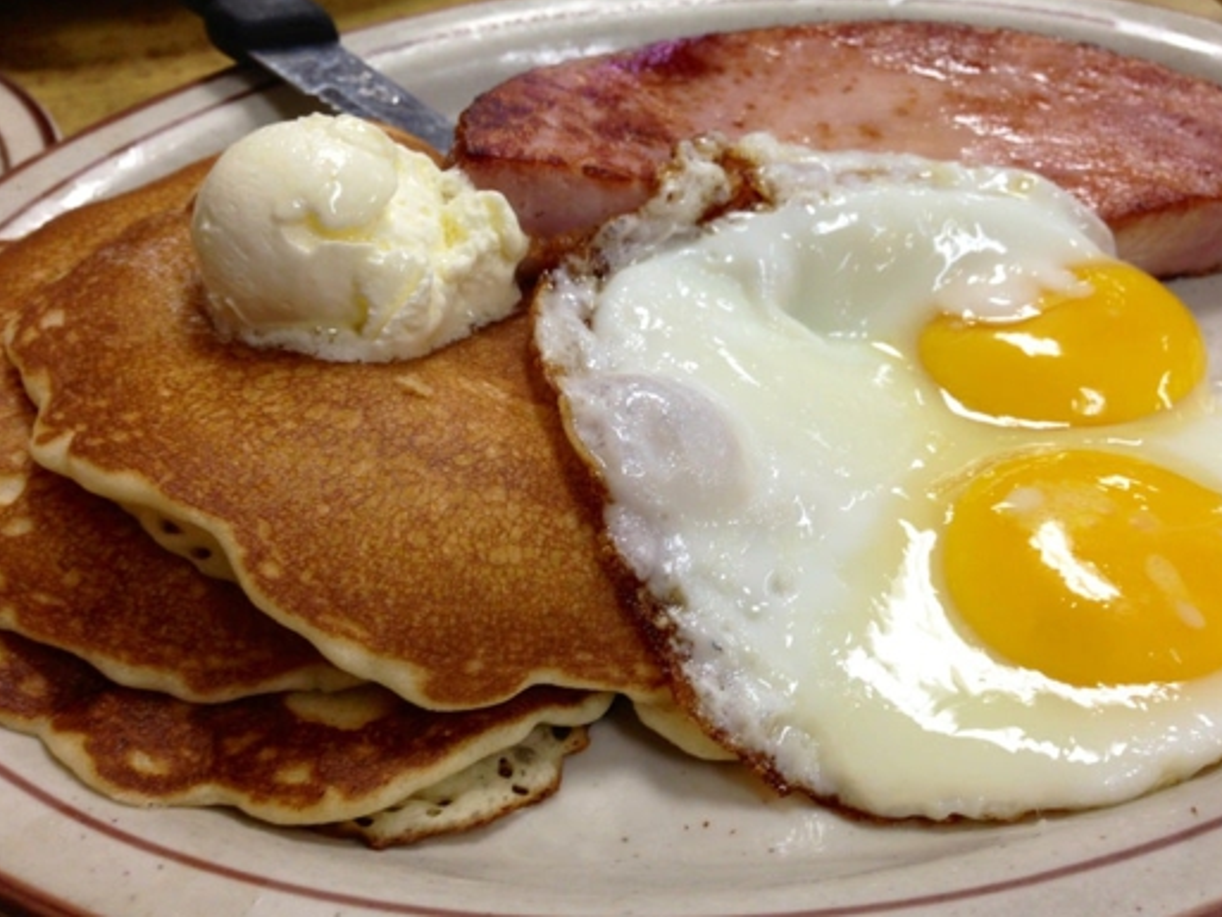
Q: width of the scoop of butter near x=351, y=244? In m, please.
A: ~0.044m.
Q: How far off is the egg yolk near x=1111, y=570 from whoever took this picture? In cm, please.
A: ~22.9cm.
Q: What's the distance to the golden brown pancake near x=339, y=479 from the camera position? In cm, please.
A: ~22.3cm.
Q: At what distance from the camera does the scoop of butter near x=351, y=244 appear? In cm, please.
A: ~23.2cm.
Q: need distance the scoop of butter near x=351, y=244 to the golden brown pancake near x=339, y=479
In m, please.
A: ~0.033m.
